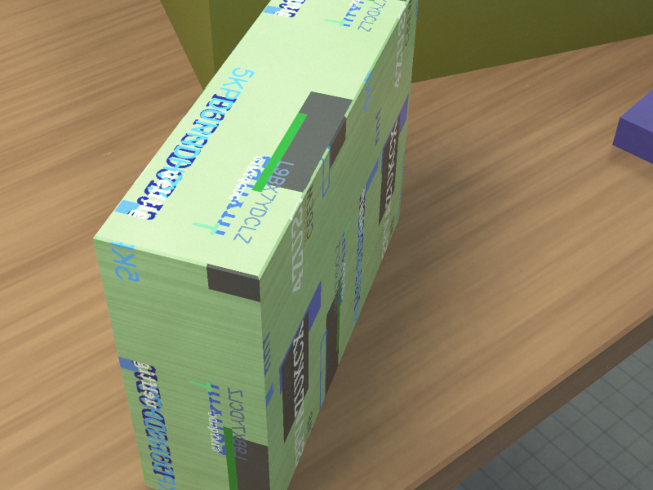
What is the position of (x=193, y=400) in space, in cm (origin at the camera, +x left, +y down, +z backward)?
(4.9, 5.8, -35.3)

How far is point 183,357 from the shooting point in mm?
337

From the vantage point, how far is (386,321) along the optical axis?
481mm

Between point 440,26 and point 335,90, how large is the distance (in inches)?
10.43

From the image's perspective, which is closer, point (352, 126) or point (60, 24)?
point (352, 126)

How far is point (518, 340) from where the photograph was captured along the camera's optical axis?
1.552 feet

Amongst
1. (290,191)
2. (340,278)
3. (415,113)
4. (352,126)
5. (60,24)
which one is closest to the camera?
(290,191)

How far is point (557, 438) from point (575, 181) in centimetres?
102.8

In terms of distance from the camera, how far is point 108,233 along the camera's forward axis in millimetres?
310

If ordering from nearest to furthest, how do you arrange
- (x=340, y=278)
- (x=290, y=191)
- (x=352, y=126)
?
(x=290, y=191) < (x=352, y=126) < (x=340, y=278)

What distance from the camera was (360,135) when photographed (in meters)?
0.39

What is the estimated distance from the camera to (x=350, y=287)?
1.455 ft

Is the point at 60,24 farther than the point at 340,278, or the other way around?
the point at 60,24

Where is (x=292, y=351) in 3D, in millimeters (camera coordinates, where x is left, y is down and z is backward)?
(13, 40, -361)

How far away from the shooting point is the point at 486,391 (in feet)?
1.48

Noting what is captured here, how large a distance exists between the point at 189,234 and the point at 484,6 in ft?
1.21

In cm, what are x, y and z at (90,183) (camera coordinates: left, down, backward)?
(13.8, -3.6, -55.7)

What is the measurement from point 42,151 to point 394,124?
0.781ft

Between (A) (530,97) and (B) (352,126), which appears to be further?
(A) (530,97)

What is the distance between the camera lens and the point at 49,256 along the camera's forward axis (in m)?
0.51

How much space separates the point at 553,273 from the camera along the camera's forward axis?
0.51m

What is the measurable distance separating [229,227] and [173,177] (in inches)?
1.30

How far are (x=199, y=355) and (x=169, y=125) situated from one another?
11.57 inches
